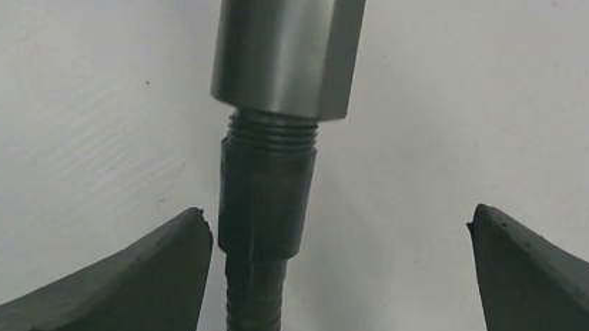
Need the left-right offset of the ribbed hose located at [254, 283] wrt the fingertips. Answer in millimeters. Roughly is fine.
left 20 millimetres

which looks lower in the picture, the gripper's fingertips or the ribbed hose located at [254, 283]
the ribbed hose located at [254, 283]

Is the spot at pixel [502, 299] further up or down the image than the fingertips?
down

